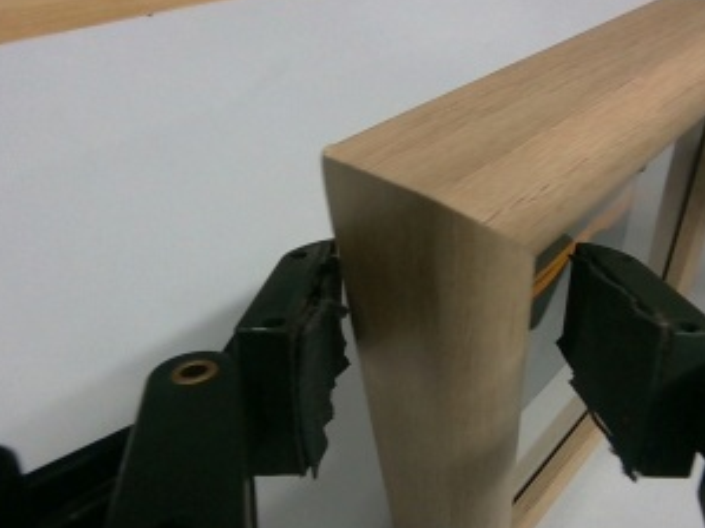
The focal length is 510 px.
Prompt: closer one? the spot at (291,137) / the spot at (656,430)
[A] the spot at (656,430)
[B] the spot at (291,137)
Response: A

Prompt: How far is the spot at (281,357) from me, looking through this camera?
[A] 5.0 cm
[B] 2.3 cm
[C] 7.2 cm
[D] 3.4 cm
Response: C

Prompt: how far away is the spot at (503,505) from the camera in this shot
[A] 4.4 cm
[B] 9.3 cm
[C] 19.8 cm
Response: B

